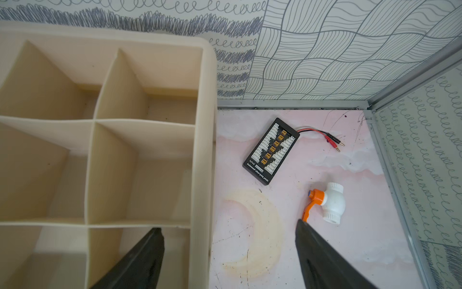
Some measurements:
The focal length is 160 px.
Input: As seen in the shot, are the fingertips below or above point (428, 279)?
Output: The fingertips appear above point (428, 279) in the shot.
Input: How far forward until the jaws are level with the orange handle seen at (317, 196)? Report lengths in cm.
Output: 19.4 cm or so.
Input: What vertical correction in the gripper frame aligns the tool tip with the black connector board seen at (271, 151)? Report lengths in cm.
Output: You'd move 9.6 cm down.
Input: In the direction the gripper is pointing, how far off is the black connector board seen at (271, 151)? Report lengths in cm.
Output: Estimated 26.1 cm.
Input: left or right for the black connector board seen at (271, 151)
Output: Easy: right.
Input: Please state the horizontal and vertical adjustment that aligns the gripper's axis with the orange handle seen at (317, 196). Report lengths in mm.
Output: Go 183 mm right and 157 mm down.
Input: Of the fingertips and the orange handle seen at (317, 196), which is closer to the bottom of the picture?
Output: The fingertips are closer to the bottom edge than the orange handle seen at (317, 196).
